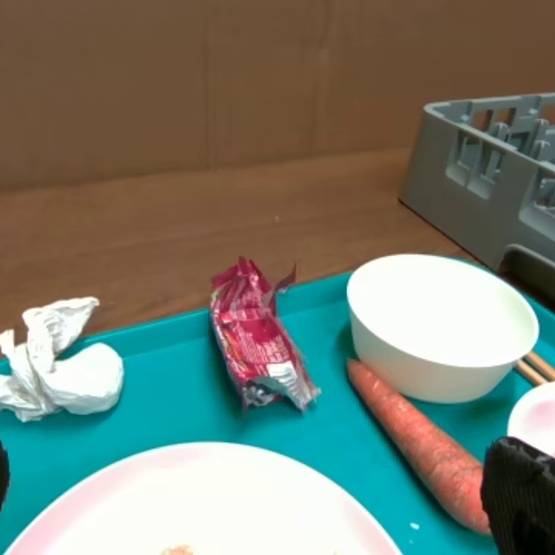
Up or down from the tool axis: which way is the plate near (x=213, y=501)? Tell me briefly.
You'd move down.
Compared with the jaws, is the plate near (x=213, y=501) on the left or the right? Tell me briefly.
The answer is left.
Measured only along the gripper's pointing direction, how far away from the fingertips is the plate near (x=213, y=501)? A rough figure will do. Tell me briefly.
Roughly 0.10 metres.
